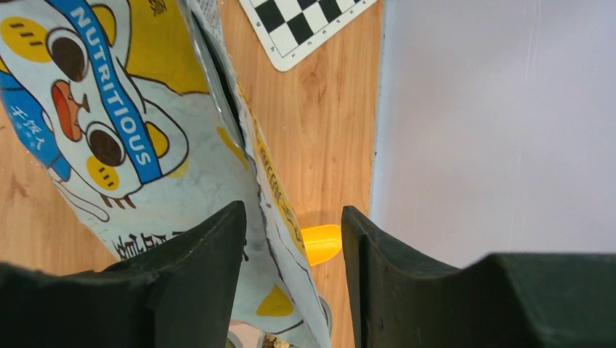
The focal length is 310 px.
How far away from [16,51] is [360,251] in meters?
0.198

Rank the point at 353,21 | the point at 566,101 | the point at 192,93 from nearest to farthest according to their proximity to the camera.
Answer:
the point at 192,93 < the point at 566,101 < the point at 353,21

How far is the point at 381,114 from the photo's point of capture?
1.954ft

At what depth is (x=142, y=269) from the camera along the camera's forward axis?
7.4cm

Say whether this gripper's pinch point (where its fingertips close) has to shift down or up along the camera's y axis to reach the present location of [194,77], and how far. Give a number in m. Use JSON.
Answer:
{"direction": "up", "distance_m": 0.060}

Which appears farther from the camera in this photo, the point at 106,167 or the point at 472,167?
the point at 472,167

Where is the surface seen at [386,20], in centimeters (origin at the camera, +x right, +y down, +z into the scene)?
(15.5, -28.8, 58.7)

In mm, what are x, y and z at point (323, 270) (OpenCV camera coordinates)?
(32, 171, 540)

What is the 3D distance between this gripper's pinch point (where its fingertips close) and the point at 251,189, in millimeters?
22

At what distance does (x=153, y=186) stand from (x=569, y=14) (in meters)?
0.509

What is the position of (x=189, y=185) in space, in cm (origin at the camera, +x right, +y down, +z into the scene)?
(-6.1, 0.7, 16.4)

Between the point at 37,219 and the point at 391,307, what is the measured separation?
0.369 m

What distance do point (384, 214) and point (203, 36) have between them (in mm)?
532

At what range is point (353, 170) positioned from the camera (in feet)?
1.853

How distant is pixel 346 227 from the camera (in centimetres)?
12.6

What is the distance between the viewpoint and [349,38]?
53.3 cm

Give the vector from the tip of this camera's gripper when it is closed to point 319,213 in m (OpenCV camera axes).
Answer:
(0.030, 0.051, 0.374)

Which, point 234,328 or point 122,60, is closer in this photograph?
point 122,60

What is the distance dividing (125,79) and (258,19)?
0.323 m

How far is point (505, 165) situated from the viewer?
1.439 ft

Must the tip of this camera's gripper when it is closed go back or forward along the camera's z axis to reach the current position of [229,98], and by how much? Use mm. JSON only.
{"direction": "back", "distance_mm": 24}

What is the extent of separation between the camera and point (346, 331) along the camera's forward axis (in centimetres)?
59.0

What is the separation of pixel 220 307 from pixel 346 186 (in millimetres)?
462

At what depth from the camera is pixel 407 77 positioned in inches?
22.13

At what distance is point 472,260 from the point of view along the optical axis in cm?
47.2

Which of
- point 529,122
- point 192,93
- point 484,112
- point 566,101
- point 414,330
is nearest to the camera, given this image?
point 414,330
